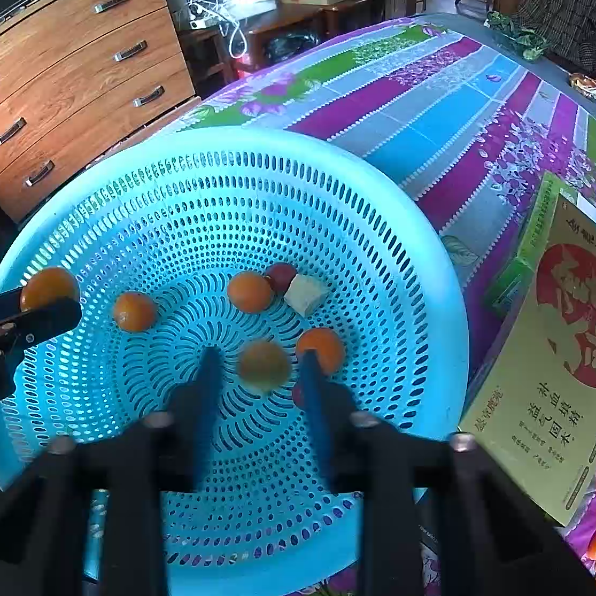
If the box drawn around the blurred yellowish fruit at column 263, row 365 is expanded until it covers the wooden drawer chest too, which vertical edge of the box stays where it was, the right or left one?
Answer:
right
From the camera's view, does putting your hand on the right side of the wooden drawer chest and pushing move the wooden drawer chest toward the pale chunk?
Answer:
no
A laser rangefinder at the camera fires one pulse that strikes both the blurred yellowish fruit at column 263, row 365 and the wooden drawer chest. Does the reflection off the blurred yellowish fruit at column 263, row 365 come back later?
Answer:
no
